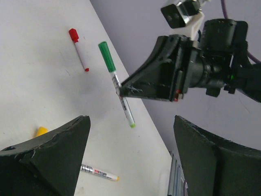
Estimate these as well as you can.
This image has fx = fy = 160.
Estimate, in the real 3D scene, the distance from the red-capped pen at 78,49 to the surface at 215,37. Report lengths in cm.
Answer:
Best guess: 28.5 centimeters.
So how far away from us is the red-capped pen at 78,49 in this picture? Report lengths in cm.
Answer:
I'd estimate 37.2 centimeters.
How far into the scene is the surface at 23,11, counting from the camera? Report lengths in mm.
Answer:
Somewhere near 277 millimeters.
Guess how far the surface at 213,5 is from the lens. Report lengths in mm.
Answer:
The depth is 476 millimeters.
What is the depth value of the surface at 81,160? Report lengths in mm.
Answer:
I'd say 128 millimeters.
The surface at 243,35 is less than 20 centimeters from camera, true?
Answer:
no
